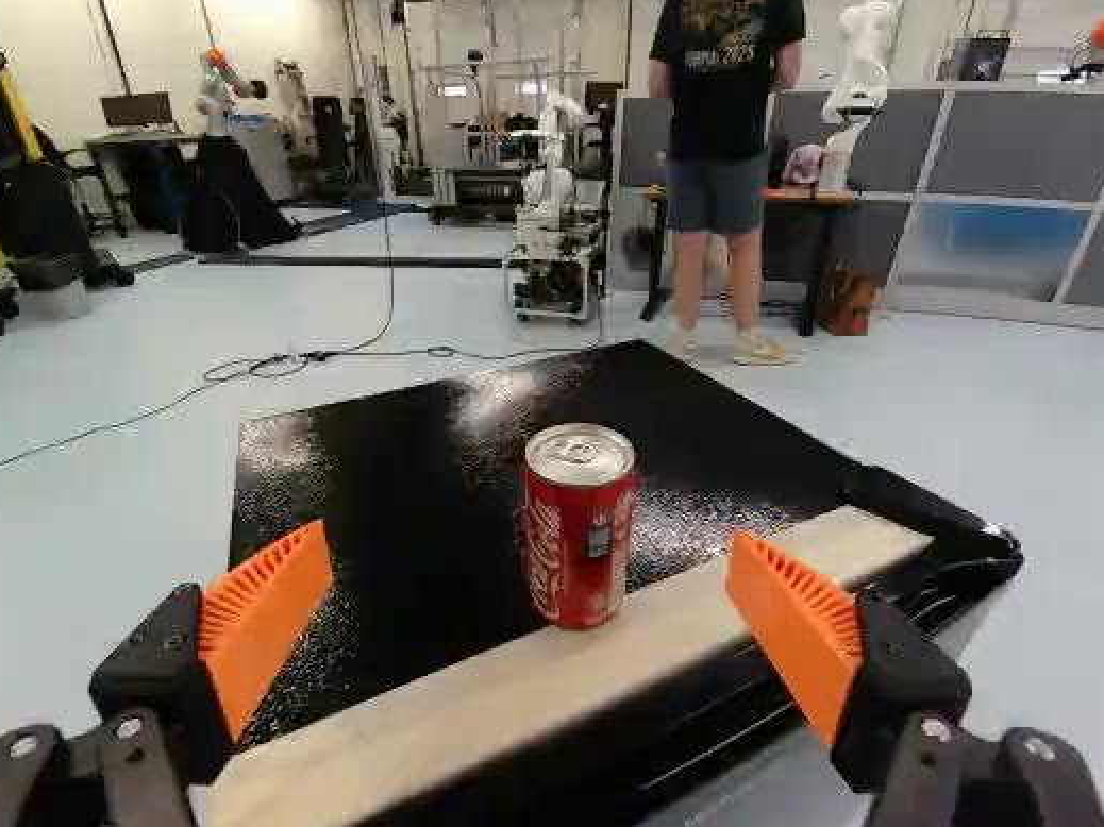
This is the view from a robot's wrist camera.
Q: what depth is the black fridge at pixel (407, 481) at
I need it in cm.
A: 40.4 centimetres
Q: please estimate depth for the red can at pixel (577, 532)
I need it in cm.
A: 24.4 centimetres
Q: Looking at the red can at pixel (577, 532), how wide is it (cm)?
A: 5.5 centimetres
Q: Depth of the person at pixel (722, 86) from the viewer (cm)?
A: 202.5 centimetres
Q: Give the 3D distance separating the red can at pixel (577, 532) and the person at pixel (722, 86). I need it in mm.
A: 2393 millimetres
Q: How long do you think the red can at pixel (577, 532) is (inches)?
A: 4.4 inches
